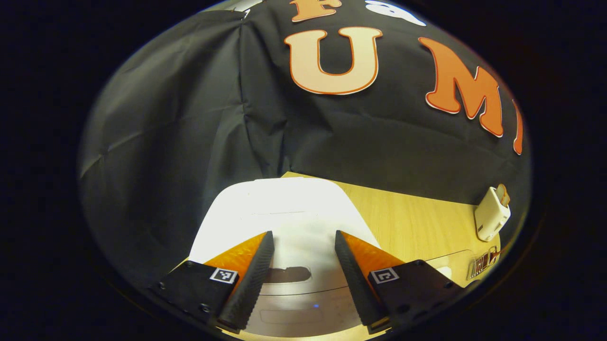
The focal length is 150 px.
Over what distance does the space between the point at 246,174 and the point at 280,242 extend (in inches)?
16.26

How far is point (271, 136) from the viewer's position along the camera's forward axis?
1.502 feet

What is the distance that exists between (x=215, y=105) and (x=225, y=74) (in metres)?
0.141

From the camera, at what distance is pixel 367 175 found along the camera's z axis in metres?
0.327

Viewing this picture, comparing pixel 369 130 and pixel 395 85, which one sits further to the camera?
pixel 369 130

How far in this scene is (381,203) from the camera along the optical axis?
32.8 cm

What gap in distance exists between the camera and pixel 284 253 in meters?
0.150

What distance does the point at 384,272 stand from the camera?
0.202 feet

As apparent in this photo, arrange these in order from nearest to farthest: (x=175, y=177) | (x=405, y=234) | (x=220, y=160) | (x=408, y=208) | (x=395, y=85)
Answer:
(x=395, y=85)
(x=405, y=234)
(x=408, y=208)
(x=175, y=177)
(x=220, y=160)

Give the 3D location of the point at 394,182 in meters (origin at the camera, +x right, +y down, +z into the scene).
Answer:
(0.208, 0.024, 0.298)

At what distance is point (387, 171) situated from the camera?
0.971 feet

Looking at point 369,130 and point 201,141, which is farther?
point 201,141

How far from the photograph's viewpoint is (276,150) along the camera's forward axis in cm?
47.3

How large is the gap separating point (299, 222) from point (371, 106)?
0.267 meters

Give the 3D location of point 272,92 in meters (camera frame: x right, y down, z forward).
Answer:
(-0.088, -0.270, 0.378)

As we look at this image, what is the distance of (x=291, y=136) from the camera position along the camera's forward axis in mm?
413

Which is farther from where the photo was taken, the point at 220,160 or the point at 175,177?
the point at 220,160

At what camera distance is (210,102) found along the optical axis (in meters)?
0.378

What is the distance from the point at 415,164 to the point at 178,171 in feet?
2.064

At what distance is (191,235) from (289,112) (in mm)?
594

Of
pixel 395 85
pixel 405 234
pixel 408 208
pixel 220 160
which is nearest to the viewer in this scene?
pixel 395 85

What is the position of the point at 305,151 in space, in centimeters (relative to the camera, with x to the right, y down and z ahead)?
(0.7, -6.6, 40.0)

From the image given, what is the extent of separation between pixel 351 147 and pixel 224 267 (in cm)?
32.2
